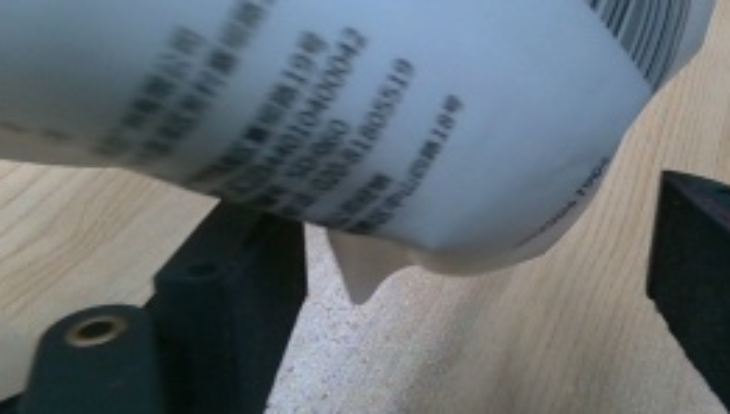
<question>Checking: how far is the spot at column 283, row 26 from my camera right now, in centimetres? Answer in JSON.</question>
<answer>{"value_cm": 6.4}</answer>
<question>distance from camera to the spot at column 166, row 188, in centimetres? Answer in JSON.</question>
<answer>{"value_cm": 25.6}</answer>
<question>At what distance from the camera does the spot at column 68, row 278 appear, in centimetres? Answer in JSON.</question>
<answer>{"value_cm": 19.5}</answer>
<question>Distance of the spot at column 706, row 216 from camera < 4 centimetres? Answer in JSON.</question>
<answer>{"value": false}</answer>
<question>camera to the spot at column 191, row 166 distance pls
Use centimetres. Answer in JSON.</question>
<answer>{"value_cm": 7.4}</answer>
